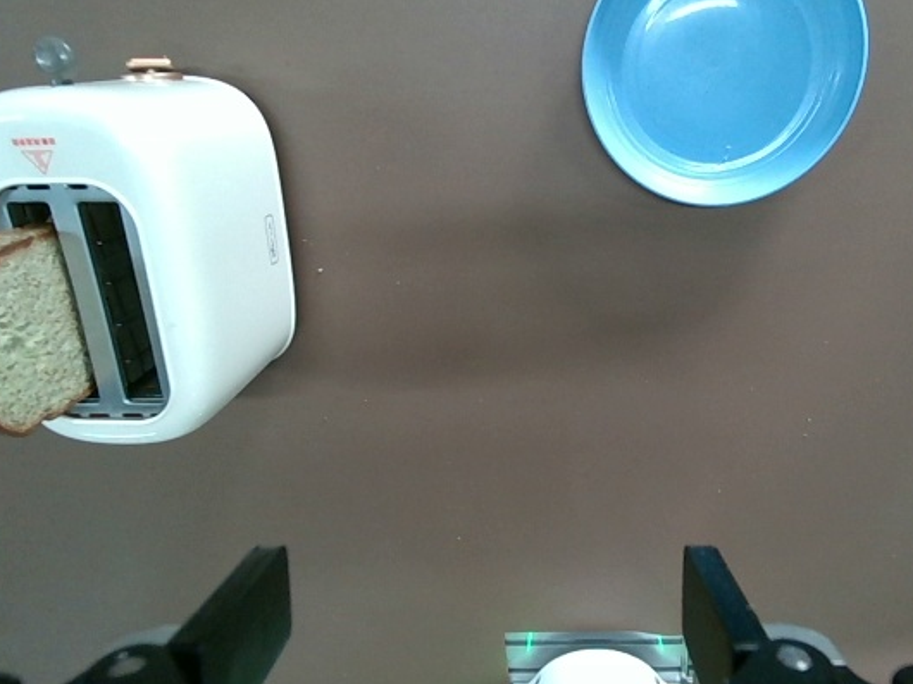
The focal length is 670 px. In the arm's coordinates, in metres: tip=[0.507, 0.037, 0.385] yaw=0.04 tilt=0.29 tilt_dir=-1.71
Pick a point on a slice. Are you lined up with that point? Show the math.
Slice: pixel (33, 373)
Spot straight below the gripper: (543, 204)
Error right in the picture ≈ -0.285 m
Error up in the picture ≈ -0.050 m
Picture right, in the arm's axes = (cos(yaw), sin(yaw)) = (cos(0.04), sin(0.04)) = (0.999, 0.040)
Picture up, in the arm's axes = (-sin(yaw), cos(yaw)) = (-0.040, 0.999)
Move = error right × picture right + error up × picture up = -0.285 × (0.999, 0.040) + (-0.050) × (-0.040, 0.999) = (-0.283, -0.061) m
Target = tip + move = (0.507, 0.037) + (-0.283, -0.061) = (0.224, -0.024) m
Distance to move = √((-0.283)² + (-0.061)²) = 0.289 m
Lined up (within 0.02 m)? 0.289 ≥ 0.02, so no
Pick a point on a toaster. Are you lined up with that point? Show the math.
Toaster: pixel (149, 166)
Spot straight below the gripper: (543, 204)
Error right in the picture ≈ -0.215 m
Error up in the picture ≈ 0.060 m
Picture right, in the arm's axes = (cos(yaw), sin(yaw)) = (cos(0.04), sin(0.04)) = (0.999, 0.040)
Picture up, in the arm's axes = (-sin(yaw), cos(yaw)) = (-0.040, 0.999)
Move = error right × picture right + error up × picture up = -0.215 × (0.999, 0.040) + 0.060 × (-0.040, 0.999) = (-0.217, 0.051) m
Target = tip + move = (0.507, 0.037) + (-0.217, 0.051) = (0.290, 0.088) m
Distance to move = √((-0.217)² + 0.051²) = 0.223 m
Lined up (within 0.02 m)? 0.223 ≥ 0.02, so no
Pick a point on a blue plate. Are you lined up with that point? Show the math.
Blue plate: pixel (726, 49)
Spot straight below the gripper: (543, 204)
Error right in the picture ≈ 0.134 m
Error up in the picture ≈ 0.114 m
Picture right, in the arm's axes = (cos(yaw), sin(yaw)) = (cos(0.04), sin(0.04)) = (0.999, 0.040)
Picture up, in the arm's axes = (-sin(yaw), cos(yaw)) = (-0.040, 0.999)
Move = error right × picture right + error up × picture up = 0.134 × (0.999, 0.040) + 0.114 × (-0.040, 0.999) = (0.129, 0.119) m
Target = tip + move = (0.507, 0.037) + (0.129, 0.119) = (0.636, 0.156) m
Distance to move = √(0.129² + 0.119²) = 0.176 m
Lined up (within 0.02 m)? 0.176 ≥ 0.02, so no
